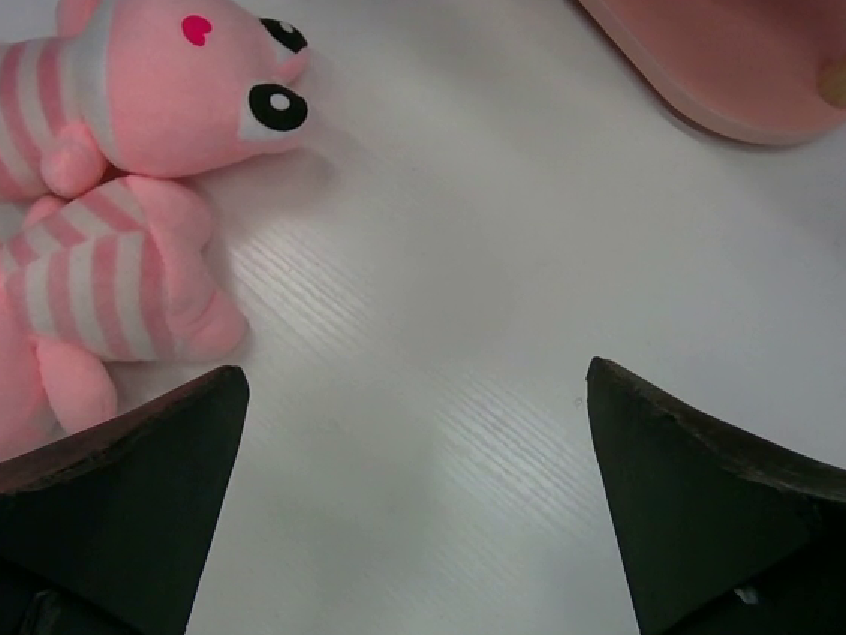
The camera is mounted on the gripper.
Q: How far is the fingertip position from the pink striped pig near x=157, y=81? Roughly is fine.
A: Around 21 cm to the pink striped pig near x=157, y=81.
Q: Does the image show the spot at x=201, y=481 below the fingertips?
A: Yes.
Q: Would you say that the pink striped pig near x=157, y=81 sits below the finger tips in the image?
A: No.
